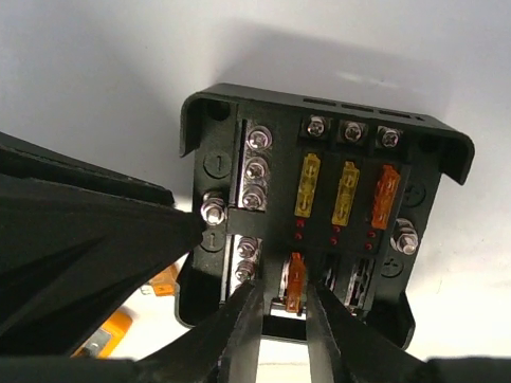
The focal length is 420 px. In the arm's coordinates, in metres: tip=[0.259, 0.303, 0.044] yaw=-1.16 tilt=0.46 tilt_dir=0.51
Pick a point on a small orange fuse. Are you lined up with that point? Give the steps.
Small orange fuse: at (296, 268)
Going straight down, the gripper lands at: (277, 284)
Error right in the picture: about 0.007 m
Error up in the picture: about 0.009 m
Picture right, in the arm's axes = (cos(yaw), sin(yaw)) = (cos(-1.16), sin(-1.16)) = (0.399, -0.917)
Picture up, in the arm's axes = (-sin(yaw), cos(yaw)) = (0.917, 0.399)
Move = error right * picture right + error up * picture up = 0.007 * (0.399, -0.917) + 0.009 * (0.917, 0.399) = (0.011, -0.003) m
New position = tip + move = (0.259, 0.303) + (0.011, -0.003) = (0.270, 0.300) m
Distance to move = sqrt(0.011^2 + (-0.003)^2) = 0.011 m
Lined up (within 0.02 m)? 0.011 < 0.02, so yes
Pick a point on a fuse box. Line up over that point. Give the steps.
Fuse box: at (313, 189)
Going straight down, the gripper lands at: (277, 284)
Error right in the picture: about 0.012 m
Error up in the picture: about 0.038 m
Picture right, in the arm's axes = (cos(yaw), sin(yaw)) = (cos(-1.16), sin(-1.16)) = (0.399, -0.917)
Picture up, in the arm's axes = (-sin(yaw), cos(yaw)) = (0.917, 0.399)
Move = error right * picture right + error up * picture up = 0.012 * (0.399, -0.917) + 0.038 * (0.917, 0.399) = (0.040, 0.004) m
New position = tip + move = (0.259, 0.303) + (0.040, 0.004) = (0.299, 0.307) m
Distance to move = sqrt(0.040^2 + 0.004^2) = 0.040 m
Already lined up (within 0.02 m)? 0.040 >= 0.02, so no
